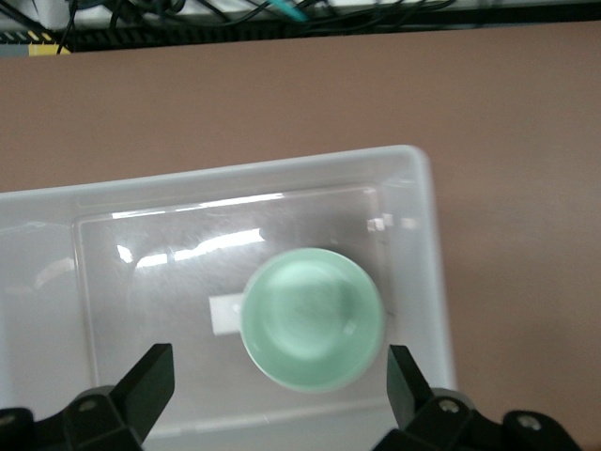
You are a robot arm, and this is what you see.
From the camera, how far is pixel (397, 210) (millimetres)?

The z-distance from the camera to pixel (397, 210) is 320 millimetres.

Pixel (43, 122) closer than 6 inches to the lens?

no

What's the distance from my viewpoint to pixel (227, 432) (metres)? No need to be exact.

The estimated depth of pixel (227, 432) from the camera is 0.35 metres.

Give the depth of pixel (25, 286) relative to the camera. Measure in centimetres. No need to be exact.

Along the camera's viewing axis, pixel (25, 286) is 35 centimetres out.

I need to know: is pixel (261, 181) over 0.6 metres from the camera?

no

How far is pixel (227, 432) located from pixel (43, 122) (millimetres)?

The distance separating pixel (227, 432) and pixel (43, 122) is roughly 352 millimetres.

